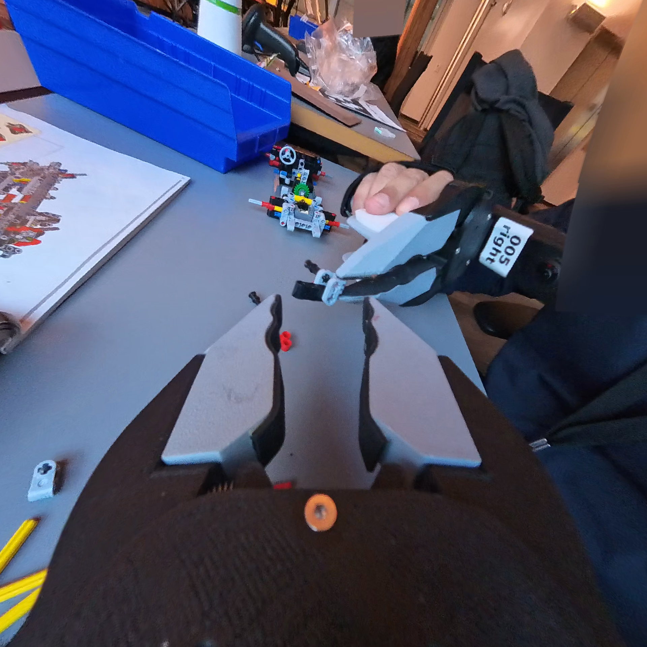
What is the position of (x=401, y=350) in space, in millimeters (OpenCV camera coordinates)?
(27, 9, 95)

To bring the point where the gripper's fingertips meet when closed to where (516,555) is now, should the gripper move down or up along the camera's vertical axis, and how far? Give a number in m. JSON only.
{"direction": "down", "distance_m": 0.054}

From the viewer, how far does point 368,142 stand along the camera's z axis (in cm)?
55.6

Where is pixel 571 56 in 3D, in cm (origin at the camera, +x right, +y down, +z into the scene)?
(362.7, -390.9, 397.8)

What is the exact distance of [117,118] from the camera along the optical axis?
367mm

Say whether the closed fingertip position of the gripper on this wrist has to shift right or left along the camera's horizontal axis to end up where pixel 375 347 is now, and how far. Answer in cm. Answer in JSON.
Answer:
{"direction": "right", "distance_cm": 1.9}

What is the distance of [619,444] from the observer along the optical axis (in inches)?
8.17

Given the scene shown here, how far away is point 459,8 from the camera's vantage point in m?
4.293

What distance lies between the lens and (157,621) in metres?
0.038

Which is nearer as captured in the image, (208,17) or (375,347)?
(375,347)

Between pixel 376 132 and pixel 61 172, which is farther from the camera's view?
pixel 376 132

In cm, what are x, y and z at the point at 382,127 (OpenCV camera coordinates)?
(15.0, -49.7, 68.9)

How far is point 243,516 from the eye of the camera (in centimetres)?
4.9

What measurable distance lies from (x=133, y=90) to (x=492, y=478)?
0.504 meters

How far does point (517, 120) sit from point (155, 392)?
53.06 inches

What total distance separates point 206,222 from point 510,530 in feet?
1.093

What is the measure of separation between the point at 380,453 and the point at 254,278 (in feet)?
0.743

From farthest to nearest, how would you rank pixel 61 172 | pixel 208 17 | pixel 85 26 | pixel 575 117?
pixel 575 117, pixel 208 17, pixel 85 26, pixel 61 172

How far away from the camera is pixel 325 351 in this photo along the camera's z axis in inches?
9.40

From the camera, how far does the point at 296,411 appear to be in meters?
0.194

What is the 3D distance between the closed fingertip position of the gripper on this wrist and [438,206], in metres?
0.093

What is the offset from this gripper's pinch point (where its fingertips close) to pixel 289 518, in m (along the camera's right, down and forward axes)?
(-0.006, 0.050, -0.103)

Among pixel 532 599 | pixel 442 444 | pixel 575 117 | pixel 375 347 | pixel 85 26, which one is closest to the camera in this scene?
pixel 532 599

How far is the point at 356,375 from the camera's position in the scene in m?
0.234

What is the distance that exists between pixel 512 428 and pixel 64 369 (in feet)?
0.723

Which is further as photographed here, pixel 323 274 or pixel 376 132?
pixel 376 132

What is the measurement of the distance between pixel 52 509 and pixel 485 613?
0.174 metres
